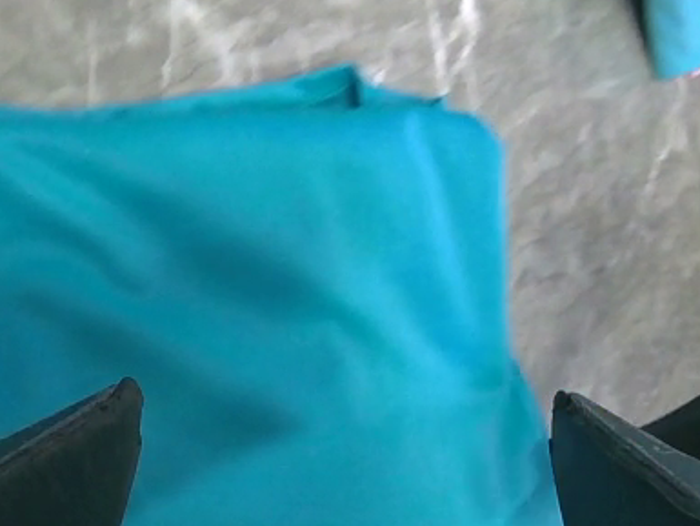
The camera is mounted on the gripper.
Tell me how far into the scene the spot at pixel (150, 42) sits, measured from the camera.
a) 241 mm b) 170 mm
Answer: a
How much more distant from the viewpoint is the spot at pixel (542, 273) than the spot at pixel (113, 306)?
a) 159 mm b) 99 mm c) 61 mm d) 257 mm
Answer: a
How far off is the spot at pixel (319, 312) from whoever took this picture?
a) 239 mm b) 371 mm c) 154 mm
Answer: a
distance from camera to the spot at pixel (2, 430)?
a) 96 mm b) 51 mm c) 181 mm
Answer: c
